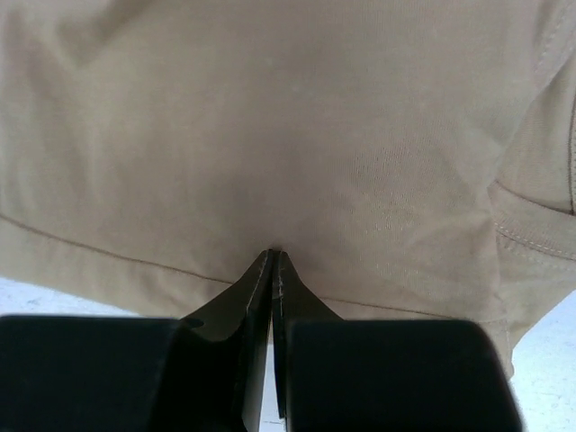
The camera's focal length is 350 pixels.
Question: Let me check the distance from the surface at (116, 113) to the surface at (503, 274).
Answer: 18 centimetres.

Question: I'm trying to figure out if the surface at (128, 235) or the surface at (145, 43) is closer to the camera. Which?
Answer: The surface at (145, 43).

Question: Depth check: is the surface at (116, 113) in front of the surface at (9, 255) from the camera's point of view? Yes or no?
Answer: Yes.

